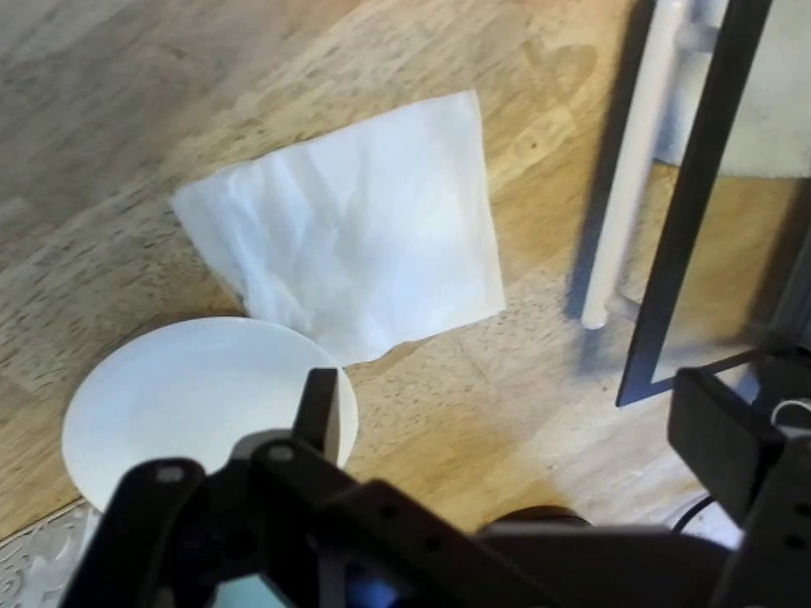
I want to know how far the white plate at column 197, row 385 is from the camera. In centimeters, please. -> 36.2 centimeters
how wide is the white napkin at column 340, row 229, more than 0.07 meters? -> yes
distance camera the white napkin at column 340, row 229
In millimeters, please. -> 337 millimeters
